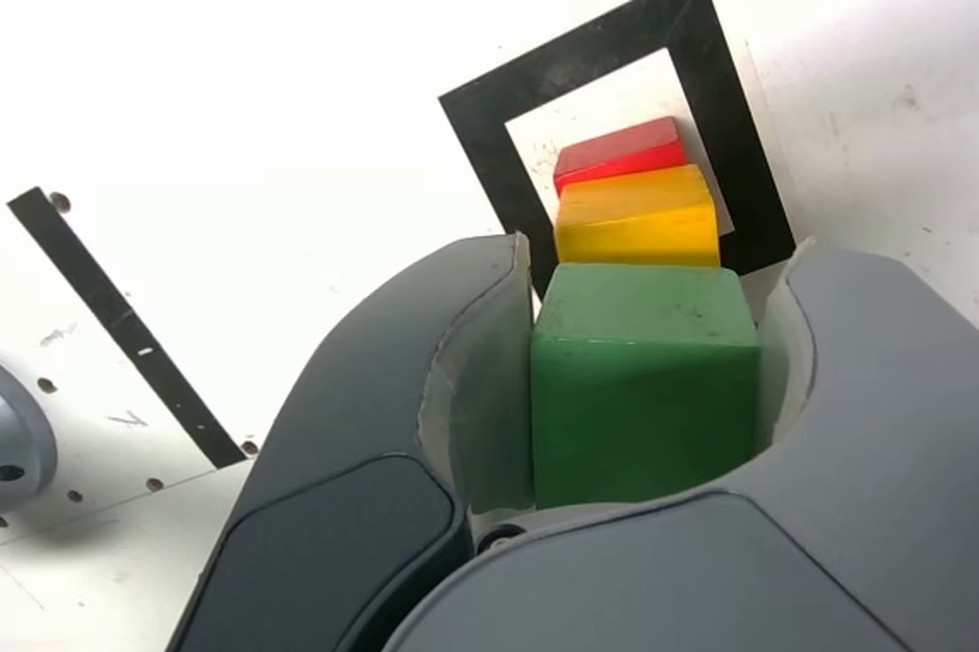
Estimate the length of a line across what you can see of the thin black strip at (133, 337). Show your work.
Real size ≈ 14.8 cm
Edges: (22, 196), (232, 462)
Size in pixels = √((232 − 22)² + (462 − 196)²) = 339 px
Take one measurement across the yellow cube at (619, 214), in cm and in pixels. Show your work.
Real size ≈ 4.0 cm
Edges: (558, 214), (714, 214)
Size in pixels = 714 − 558 = 156 px
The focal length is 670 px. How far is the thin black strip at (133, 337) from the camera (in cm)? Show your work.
Depth = focal length × real size ÷ size in pixels = 670 × 14.8 ÷ 339 = 29.3 cm
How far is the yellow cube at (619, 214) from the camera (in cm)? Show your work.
Depth = focal length × real size ÷ size in pixels = 670 × 4.0 ÷ 156 = 17.2 cm
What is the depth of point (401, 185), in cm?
25.4
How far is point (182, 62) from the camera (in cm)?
24.4
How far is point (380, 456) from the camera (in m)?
0.074
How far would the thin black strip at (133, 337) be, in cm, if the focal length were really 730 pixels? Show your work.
Depth = focal length × real size ÷ size in pixels = 730 × 14.8 ÷ 339 = 31.9 cm
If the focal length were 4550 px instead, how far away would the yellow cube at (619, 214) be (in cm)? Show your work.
Depth = focal length × real size ÷ size in pixels = 4550 × 4.0 ÷ 156 = 116.7 cm
